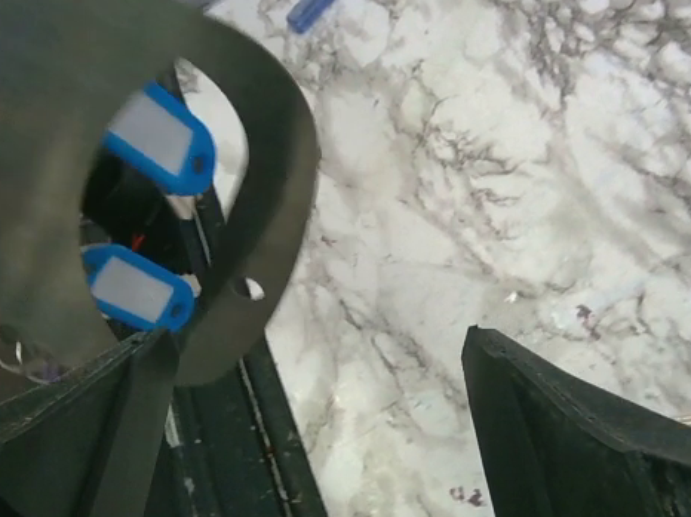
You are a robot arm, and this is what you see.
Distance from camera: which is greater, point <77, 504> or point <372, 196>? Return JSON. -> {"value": "point <372, 196>"}
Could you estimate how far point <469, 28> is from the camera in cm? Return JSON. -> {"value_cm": 51.2}
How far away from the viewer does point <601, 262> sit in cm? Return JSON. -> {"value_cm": 38.4}
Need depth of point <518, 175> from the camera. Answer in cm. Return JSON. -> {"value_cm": 43.4}
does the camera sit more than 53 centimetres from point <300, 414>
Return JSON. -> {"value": false}
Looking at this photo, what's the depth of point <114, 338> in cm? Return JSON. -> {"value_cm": 16.4}
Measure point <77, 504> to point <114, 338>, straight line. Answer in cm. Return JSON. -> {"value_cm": 7.6}
